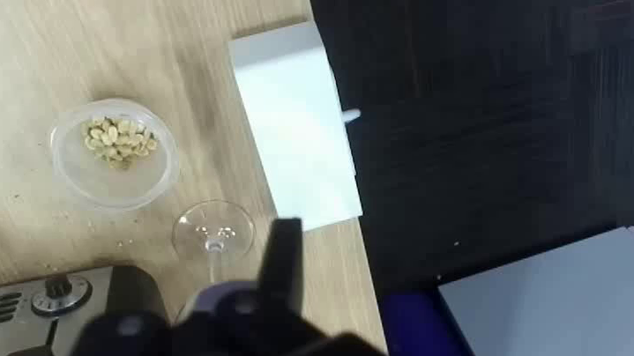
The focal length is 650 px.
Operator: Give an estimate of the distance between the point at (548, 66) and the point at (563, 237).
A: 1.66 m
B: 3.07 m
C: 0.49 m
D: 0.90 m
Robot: C
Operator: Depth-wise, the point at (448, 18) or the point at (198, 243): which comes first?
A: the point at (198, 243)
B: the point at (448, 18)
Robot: A
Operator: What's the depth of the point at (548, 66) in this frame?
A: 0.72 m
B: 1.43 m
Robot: B
